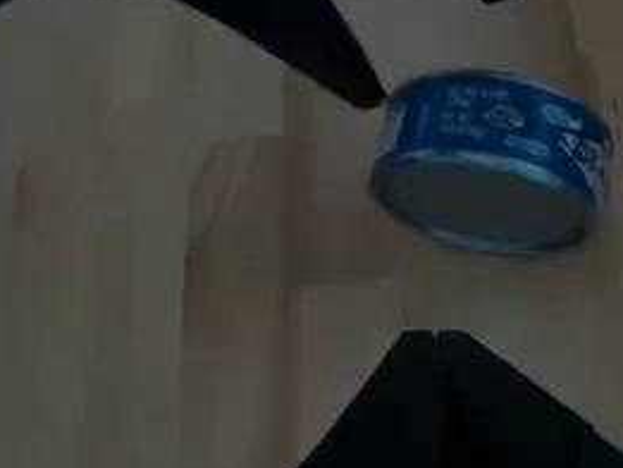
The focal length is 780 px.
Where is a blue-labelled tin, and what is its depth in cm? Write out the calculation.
Pixel: (495, 146)
Edges: (382, 139), (606, 188)
Apparent span = sqrt((606 - 382)**2 + (188 - 139)**2) = 229 px
Actual span ~ 7.6 cm
Depth = focal length * actual span / apparent span = 780 * 7.6 / 229 = 25.9 cm
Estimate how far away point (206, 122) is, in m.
0.379
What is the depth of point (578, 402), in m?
0.290
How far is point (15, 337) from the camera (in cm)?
35.2
